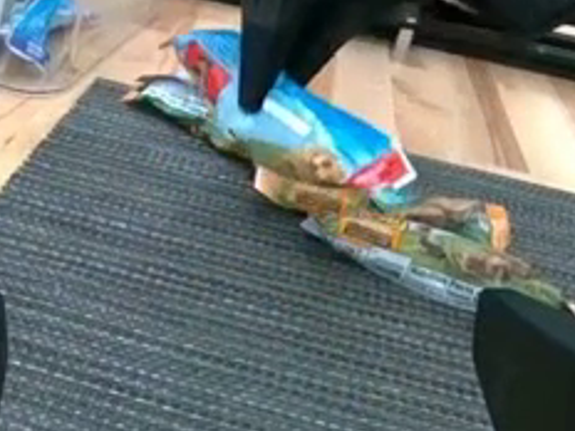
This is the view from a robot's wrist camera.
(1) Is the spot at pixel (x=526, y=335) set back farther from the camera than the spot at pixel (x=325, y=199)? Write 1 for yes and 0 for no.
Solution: 0
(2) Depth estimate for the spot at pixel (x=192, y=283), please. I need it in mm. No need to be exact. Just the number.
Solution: 364
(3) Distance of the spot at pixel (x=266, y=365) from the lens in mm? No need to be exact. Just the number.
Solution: 332
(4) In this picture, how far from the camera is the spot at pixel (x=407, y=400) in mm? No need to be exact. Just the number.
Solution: 335
